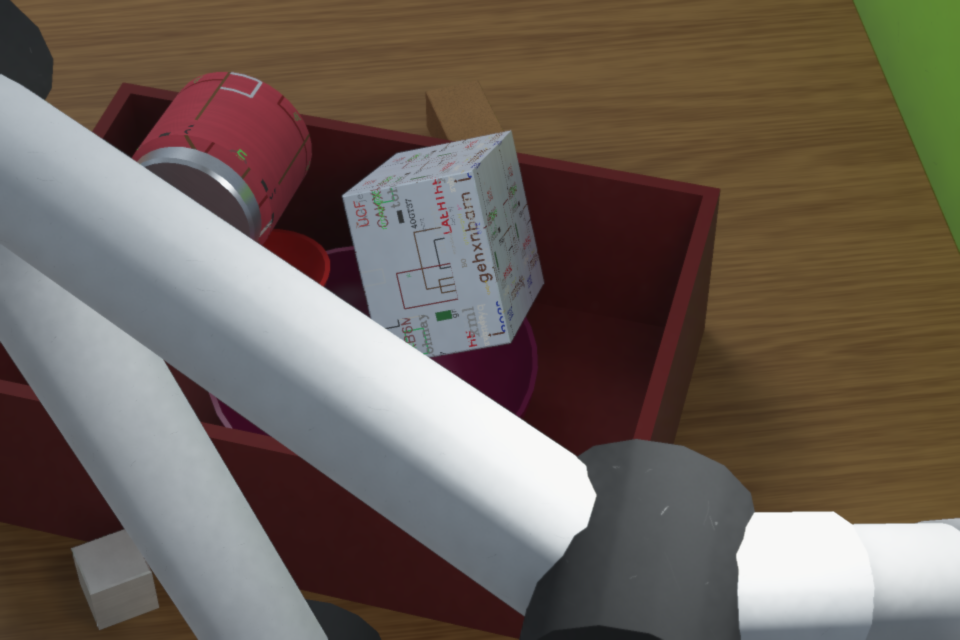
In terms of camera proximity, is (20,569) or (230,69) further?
(230,69)

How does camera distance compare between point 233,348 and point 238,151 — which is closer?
point 233,348

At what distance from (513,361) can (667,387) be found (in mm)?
139

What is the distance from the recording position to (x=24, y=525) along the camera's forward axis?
1.134m

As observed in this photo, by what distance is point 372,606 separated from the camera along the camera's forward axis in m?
1.096

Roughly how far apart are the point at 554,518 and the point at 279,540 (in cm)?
50.5

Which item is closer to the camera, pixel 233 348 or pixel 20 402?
pixel 233 348

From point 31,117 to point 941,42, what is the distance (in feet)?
3.145

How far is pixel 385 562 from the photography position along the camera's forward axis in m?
1.062

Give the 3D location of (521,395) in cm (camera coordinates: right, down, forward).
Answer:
(2.4, 4.4, 115.0)

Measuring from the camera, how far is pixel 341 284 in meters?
1.217

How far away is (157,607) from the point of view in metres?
1.094

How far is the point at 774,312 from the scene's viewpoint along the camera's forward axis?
125.3 centimetres

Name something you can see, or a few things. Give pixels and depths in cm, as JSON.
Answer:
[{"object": "box", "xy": [447, 245], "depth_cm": 102.5}]

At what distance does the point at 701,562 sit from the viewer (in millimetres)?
580

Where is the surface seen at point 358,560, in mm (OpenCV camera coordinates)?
(-66, 131, 1068)

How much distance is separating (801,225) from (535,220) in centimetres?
20.9

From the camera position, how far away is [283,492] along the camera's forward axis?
1.042m
